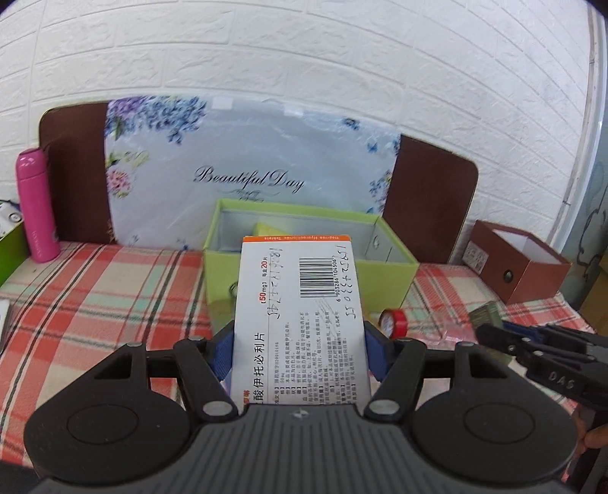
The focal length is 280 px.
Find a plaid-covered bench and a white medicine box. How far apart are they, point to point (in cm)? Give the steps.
Plaid-covered bench: at (114, 288), depth ≈ 34.0 cm
White medicine box: at (300, 311), depth ≈ 13.6 cm
Difference in the image plane ≈ 26.7 cm
Depth difference = 34.0 − 13.6 = 20.4 cm
Distance = √(difference in the image plane² + depth difference²) = √(26.7² + 20.4²) = 33.6 cm
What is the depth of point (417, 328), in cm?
39.2
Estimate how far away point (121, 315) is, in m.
0.305
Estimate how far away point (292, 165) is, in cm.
43.0
